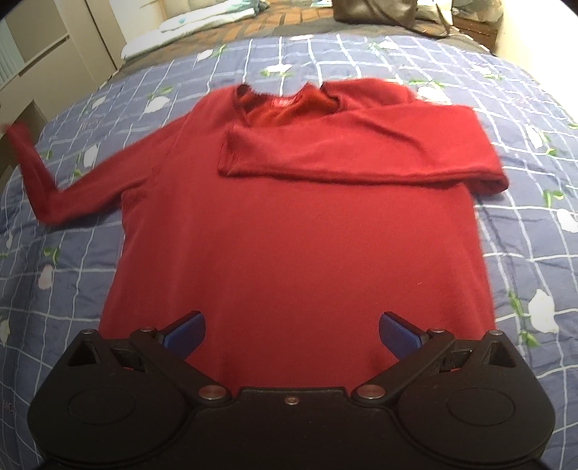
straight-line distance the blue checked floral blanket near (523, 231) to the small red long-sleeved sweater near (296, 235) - 25.6cm
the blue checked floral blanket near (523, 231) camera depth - 21.9cm
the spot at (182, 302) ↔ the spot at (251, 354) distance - 7.6cm
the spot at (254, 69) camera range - 42.0cm
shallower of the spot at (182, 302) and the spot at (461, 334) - the spot at (461, 334)
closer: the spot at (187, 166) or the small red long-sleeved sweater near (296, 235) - the small red long-sleeved sweater near (296, 235)
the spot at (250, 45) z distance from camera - 48.2cm
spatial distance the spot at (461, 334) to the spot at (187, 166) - 33.4cm
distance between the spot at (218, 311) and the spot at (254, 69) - 43.9cm
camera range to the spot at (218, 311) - 21.2cm
